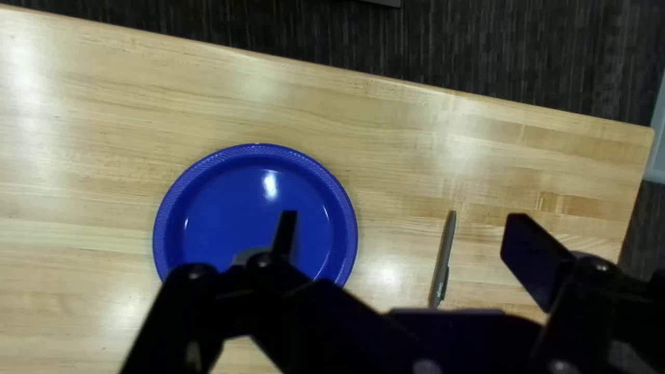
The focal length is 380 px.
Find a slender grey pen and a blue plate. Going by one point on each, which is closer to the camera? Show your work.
Slender grey pen: pixel (439, 282), depth ≈ 48.9 cm
Blue plate: pixel (252, 181), depth ≈ 43.0 cm
Depths: 43.0 < 48.9
Closer: blue plate
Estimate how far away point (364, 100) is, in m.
0.44
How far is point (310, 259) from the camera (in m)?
0.46
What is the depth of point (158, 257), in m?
0.40
